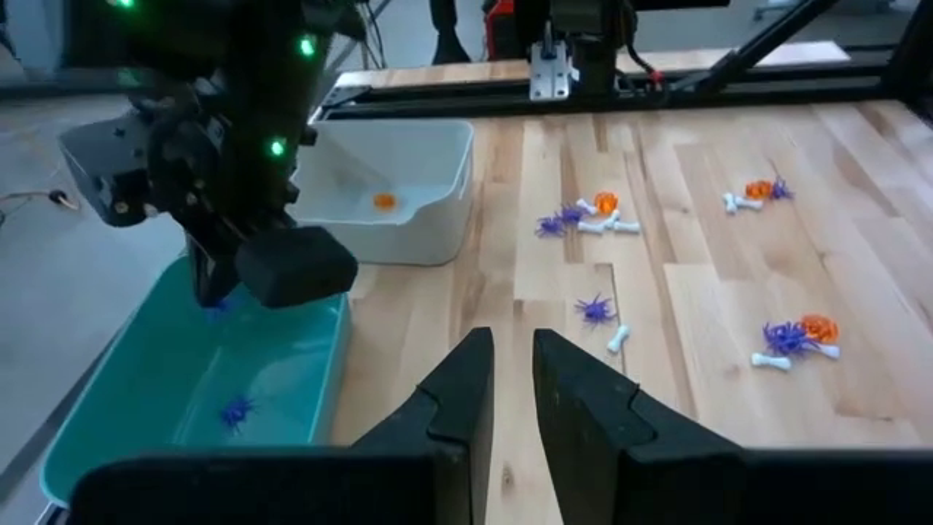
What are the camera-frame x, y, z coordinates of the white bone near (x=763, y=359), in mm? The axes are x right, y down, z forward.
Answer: (212, 67, 340)
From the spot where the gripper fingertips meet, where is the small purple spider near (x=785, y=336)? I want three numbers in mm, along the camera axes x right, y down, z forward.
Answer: (225, 33, 240)
